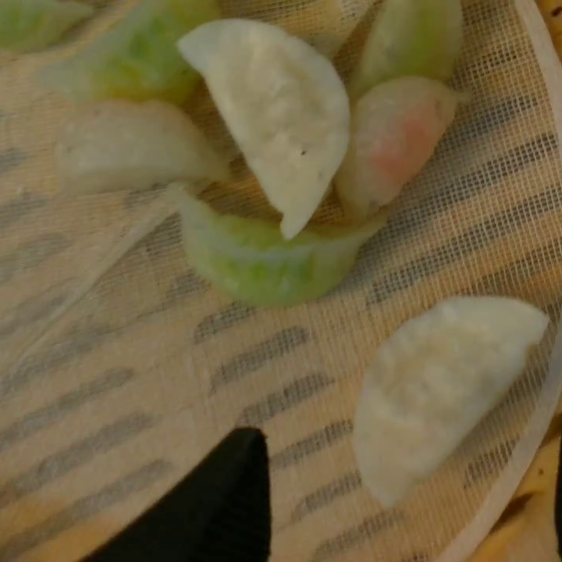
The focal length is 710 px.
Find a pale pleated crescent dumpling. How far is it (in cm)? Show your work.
Pixel: (434, 391)
Endpoints: (356, 463), (511, 298)
Span in the image = √((511 − 356)² + (463 − 298)²) = 226 px
Real span ≈ 6.3 cm
Distance = focal length × real span / span in the image = 710 × 6.3 / 226 = 19.8 cm
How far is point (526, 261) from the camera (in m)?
0.198
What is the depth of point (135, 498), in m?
0.204
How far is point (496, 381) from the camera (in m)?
0.187
